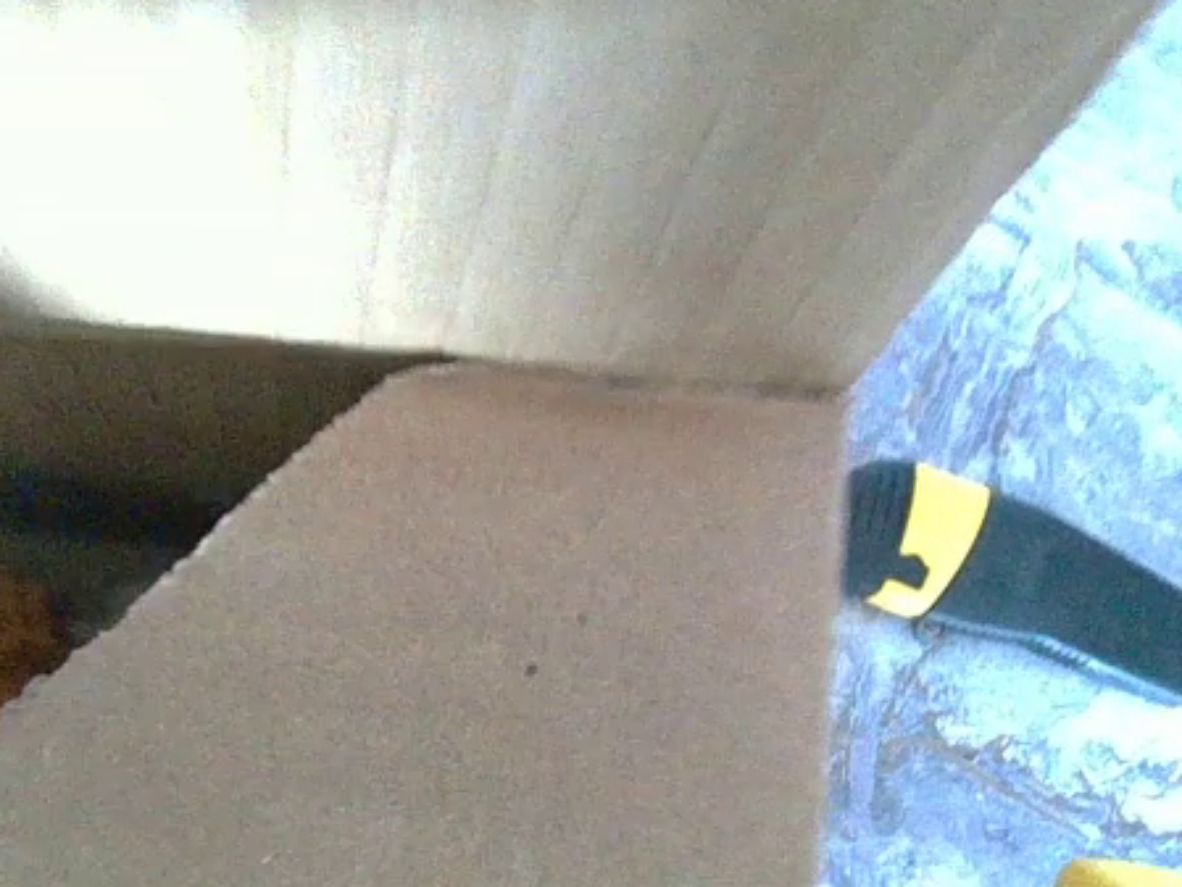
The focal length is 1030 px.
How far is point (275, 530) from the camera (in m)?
0.079
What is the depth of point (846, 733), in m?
0.266
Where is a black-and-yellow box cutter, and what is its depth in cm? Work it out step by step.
Position in the image: (1025, 596)
Edge pixels: (1034, 652), (1074, 526)
Span in the image = √((1074 − 1034)² + (652 − 526)²) = 132 px
Physical span ≈ 3.5 cm
Depth = focal length × physical span / span in the image = 1030 × 3.5 / 132 = 27.3 cm
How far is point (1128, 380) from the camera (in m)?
0.309
